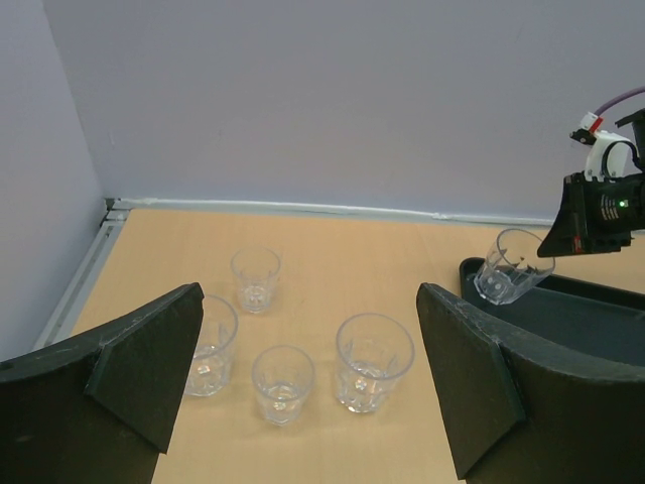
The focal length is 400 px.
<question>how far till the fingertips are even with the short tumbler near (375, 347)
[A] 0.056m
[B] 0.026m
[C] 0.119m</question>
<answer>[C] 0.119m</answer>
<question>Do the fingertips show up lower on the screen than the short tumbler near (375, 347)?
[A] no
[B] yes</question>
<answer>[A] no</answer>
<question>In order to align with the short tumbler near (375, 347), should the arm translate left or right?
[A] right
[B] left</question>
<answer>[A] right</answer>
